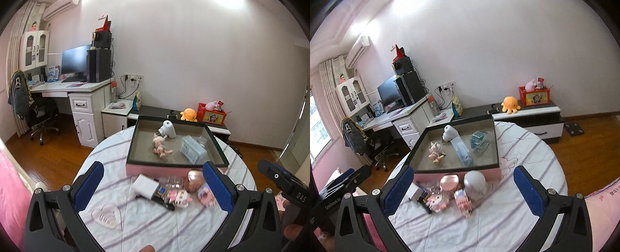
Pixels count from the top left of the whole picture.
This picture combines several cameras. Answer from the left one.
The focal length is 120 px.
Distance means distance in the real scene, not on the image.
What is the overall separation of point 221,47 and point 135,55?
1055 millimetres

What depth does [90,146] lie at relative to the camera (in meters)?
1.284

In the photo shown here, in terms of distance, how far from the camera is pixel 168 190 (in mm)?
249

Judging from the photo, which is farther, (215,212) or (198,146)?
(198,146)

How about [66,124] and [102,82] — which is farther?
[66,124]

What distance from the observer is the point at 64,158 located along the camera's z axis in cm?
106.1

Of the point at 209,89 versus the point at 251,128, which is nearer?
the point at 209,89

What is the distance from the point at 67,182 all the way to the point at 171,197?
1.097 m

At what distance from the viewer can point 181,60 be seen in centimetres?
118.2

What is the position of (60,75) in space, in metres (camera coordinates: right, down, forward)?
(-1.447, -0.824, 1.338)

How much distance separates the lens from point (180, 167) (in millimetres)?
268

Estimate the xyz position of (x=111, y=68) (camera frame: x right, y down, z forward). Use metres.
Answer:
(-0.510, -0.736, 1.303)

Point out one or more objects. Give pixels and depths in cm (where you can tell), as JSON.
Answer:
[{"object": "white box", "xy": [145, 186], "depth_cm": 23.1}, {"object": "clear blue-green case", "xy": [193, 149]}, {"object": "small doll", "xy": [160, 146], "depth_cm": 34.1}, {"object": "monitor", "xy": [74, 60], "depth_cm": 110.3}, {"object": "pink block toy", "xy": [205, 195], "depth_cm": 21.9}, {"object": "office chair", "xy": [41, 114]}]

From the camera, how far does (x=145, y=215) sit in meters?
0.197

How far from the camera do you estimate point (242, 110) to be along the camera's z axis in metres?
1.352

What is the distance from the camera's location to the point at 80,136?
121.6 cm

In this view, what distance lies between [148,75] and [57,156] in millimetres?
1458

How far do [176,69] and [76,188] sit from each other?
1.422m
